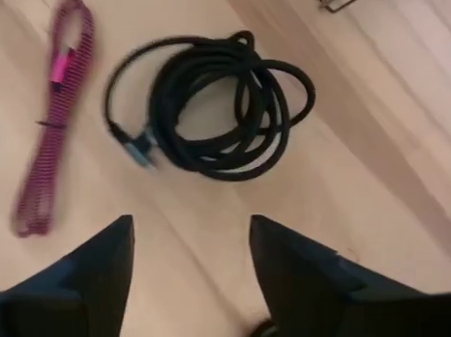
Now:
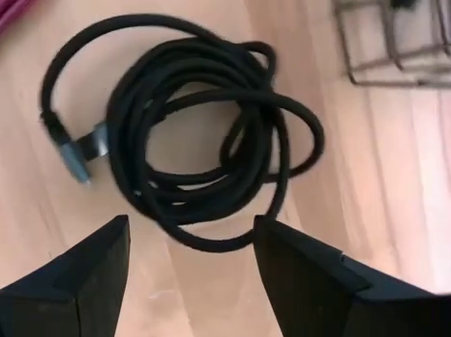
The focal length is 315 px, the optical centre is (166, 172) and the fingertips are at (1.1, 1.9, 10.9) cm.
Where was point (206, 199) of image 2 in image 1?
[232, 150]
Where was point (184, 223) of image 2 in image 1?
[219, 168]
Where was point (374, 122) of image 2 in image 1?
[367, 35]
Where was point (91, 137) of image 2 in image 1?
[144, 134]
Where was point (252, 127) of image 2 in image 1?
[251, 89]
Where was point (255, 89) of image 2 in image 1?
[243, 62]
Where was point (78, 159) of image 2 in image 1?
[141, 152]
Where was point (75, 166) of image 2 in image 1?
[141, 157]
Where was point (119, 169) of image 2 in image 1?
[167, 149]
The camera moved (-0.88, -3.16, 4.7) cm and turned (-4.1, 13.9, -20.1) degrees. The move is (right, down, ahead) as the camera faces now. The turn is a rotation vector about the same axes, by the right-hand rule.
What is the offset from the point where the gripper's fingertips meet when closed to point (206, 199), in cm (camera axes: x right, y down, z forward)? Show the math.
Same point in image 1: (232, 150)
Lens distortion: small
Corrected for the turn = (232, 150) rotated by (4.1, -13.9, 20.1) degrees = (164, 139)
Disparity in y = 139 - 199 = -60 px
Pixels from centre = 139 - 172 = -33 px
Depth = (focal length * move down - pixels from centre * move ahead) / disparity = (315 * (-3.16) - (-33) * 4.7) / (-60) = (-995.4 - (-155.1)) / (-60) = -840.3 / (-60) = 14.0 cm
Right of the camera = (x - centre x) * depth / focal length = (206 - 166) * 14.0 / 315 = 1.8 cm
Down from the camera = (y - centre y) * depth / focal length = (199 - 172) * 14.0 / 315 = 1.2 cm
From the fingertips = (right, down, depth) - fingertips = (1.8, 1.2, 14.0) - (1.1, 1.9, 10.9) = (0.7, -0.7, 3.1) cm
Is that point where the fingertips would close? no
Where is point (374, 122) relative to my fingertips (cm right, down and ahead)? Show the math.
Same point in image 1: (367, 35)
Lens distortion: small
Corrected for the turn = (367, 35) rotated by (4.1, -13.9, 20.1) degrees = (310, 85)
Disparity in x = 310 - 374 = -64 px
Pixels from centre = 310 - 166 = 144 px
Depth = (focal length * move right - pixels from centre * move ahead) / disparity = (315 * (-0.88) - 144 * 4.7) / (-64) = (-277.2 - 676.8) / (-64) = -954 / (-64) = 14.9 cm
Right of the camera ~ 10.0 cm
Down from the camera ~ -2.4 cm
From the fingertips = (right, down, depth) - fingertips = (10.0, -2.4, 14.9) - (1.1, 1.9, 10.9) = (8.9, -4.3, 4.0) cm
Is that point where the fingertips would close? no
